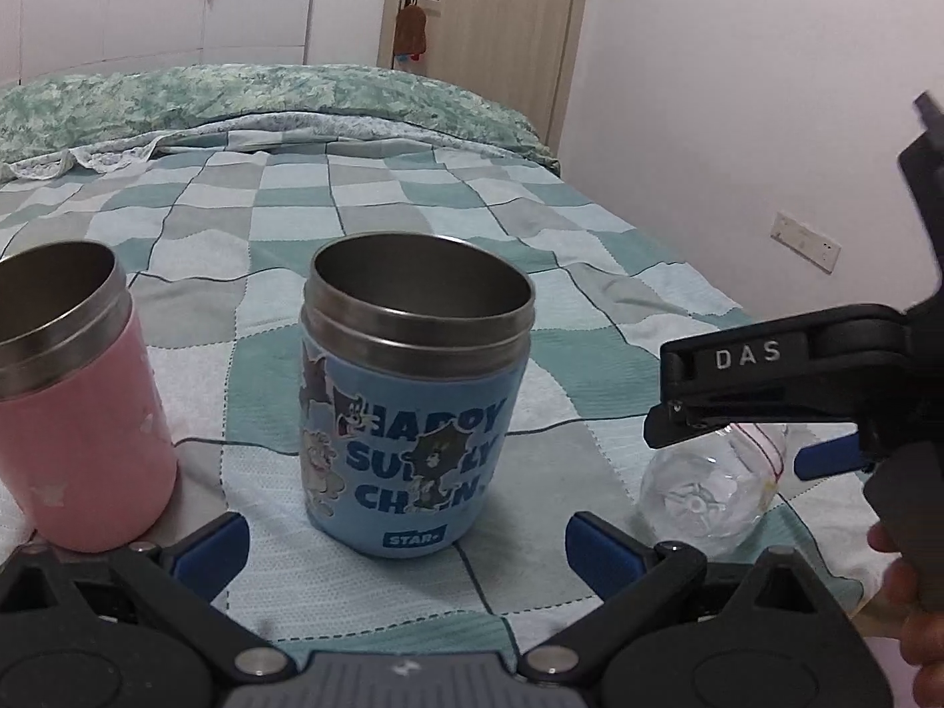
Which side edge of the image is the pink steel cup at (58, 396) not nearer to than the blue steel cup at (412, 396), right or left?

Right.

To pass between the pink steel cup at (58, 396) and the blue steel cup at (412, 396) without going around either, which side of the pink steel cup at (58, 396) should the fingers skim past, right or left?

Right.

